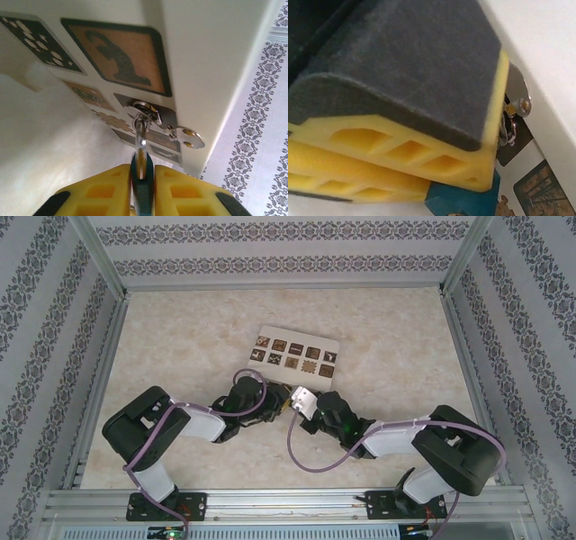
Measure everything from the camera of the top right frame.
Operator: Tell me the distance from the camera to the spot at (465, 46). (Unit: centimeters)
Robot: The camera is 7.1 cm from the spot at (465, 46).
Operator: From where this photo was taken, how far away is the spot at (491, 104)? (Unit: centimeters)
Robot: Roughly 7.0 cm.
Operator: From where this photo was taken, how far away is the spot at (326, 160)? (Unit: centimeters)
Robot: It's roughly 8.1 cm from the lens.
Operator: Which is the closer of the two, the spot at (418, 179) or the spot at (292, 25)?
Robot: The spot at (292, 25).
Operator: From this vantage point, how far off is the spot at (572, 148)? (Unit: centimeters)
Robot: I'd estimate 9.3 cm.
